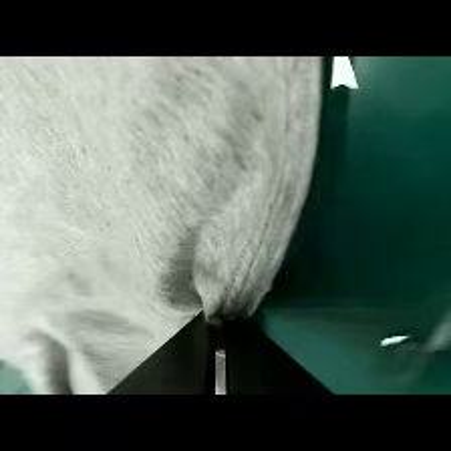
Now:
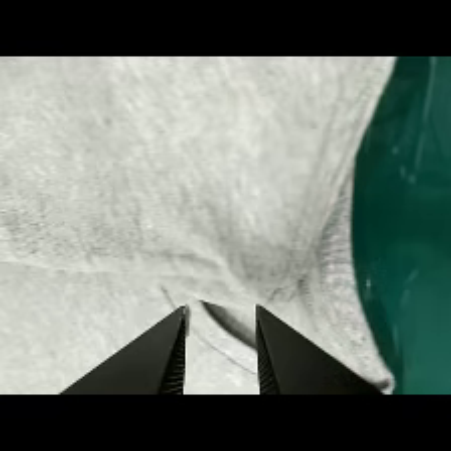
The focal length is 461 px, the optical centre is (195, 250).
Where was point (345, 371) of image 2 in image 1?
on the gripper
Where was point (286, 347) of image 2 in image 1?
on the gripper
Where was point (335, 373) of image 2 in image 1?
on the gripper
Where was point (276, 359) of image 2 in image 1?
on the gripper
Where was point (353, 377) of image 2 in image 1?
on the gripper
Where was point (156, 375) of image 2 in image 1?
on the gripper
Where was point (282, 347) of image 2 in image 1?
on the gripper
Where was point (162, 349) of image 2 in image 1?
on the gripper
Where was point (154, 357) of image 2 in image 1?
on the gripper
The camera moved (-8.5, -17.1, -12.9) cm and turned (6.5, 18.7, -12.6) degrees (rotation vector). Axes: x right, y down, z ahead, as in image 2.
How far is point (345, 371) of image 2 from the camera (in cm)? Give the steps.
Same point in image 1: it moves with the camera, so can't triangulate
Depth ~ 11.3 cm
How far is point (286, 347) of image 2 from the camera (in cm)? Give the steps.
Same point in image 1: it moves with the camera, so can't triangulate
Depth ~ 12.7 cm
